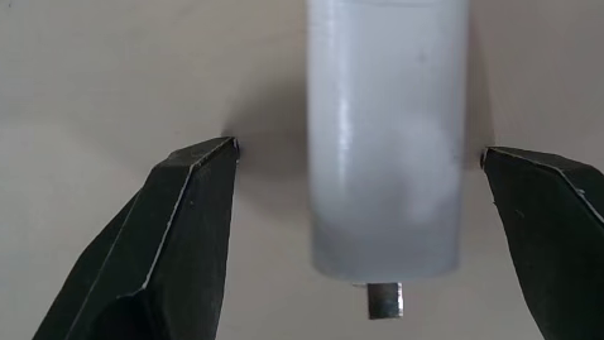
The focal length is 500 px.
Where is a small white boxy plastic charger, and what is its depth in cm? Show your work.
Location: (389, 114)
Edges: (307, 121), (465, 120)
Size in pixels = √((465 - 307)² + (121 - 120)²) = 158 px
Real size ≈ 2.7 cm
Distance = focal length × real size / size in pixels = 500 × 2.7 / 158 = 8.5 cm
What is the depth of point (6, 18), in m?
0.097
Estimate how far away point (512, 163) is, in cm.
9.3
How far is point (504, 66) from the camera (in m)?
0.102
